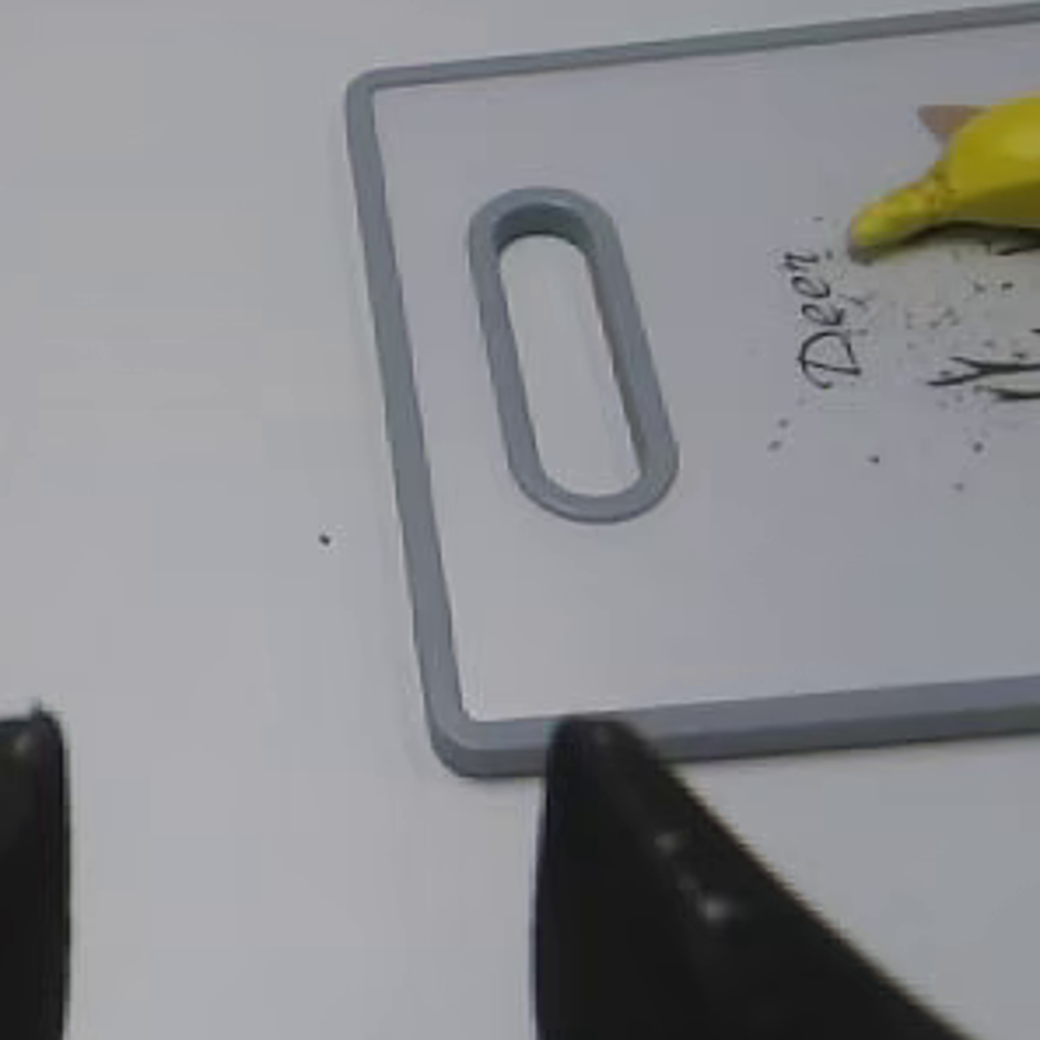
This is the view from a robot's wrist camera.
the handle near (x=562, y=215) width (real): 3.9 cm
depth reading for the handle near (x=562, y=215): 47.2 cm
